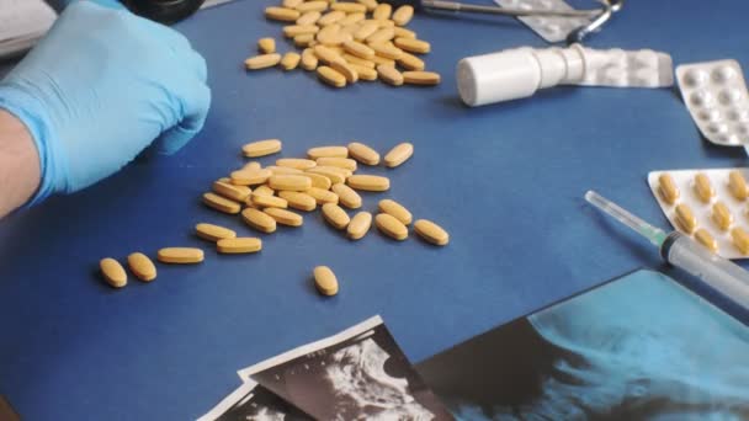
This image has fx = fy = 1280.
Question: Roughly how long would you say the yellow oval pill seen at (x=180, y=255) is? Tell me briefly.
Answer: 0.8 inches.

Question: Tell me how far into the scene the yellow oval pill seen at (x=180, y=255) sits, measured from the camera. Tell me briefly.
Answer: Roughly 20.5 inches from the viewpoint.

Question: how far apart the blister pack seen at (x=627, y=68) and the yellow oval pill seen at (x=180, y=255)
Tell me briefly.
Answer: I'd say 9.9 inches.

